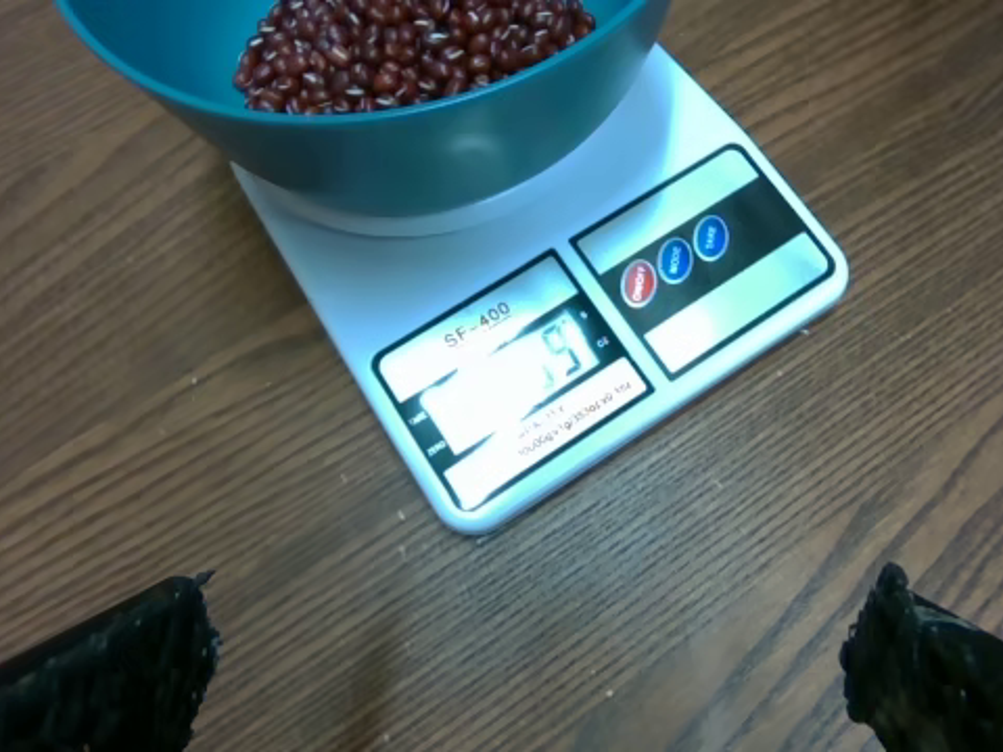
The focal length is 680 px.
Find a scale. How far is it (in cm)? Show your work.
Position in the image: (544, 312)
Edge pixels: (345, 360), (736, 126)
Apparent size = √((736 − 345)² + (360 − 126)²) = 456 px
Actual size ≈ 15.0 cm
Distance from the camera = focal length × actual size ÷ apparent size = 680 × 15.0 ÷ 456 = 22.4 cm
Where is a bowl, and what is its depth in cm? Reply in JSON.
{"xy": [427, 157], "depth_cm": 14.9}
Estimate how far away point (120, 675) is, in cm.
7.6
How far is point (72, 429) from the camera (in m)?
0.225
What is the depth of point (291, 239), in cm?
22.6
